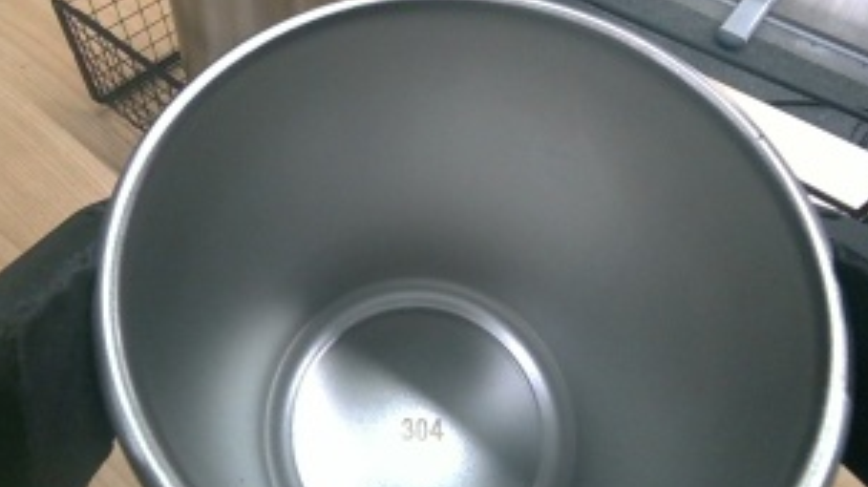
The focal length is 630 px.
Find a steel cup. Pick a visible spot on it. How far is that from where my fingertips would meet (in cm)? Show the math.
Where the fingertips would meet: at (443, 216), depth ~ 11.2 cm
Steel cup: at (476, 267), depth ~ 11.5 cm
Forward = object depth - fingertip depth = 11.5 - 11.2 = 0.3 cm
Right of the fingertips ~ 0.6 cm
Down from the fingertips ~ 1.0 cm
Total distance = sqrt(forward**2 + right**2 + down**2) = sqrt(0.3**2 + 0.6**2 + 1.0**2) = 1.2 cm
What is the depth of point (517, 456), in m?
0.10
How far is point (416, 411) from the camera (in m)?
0.11
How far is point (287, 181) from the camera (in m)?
0.09
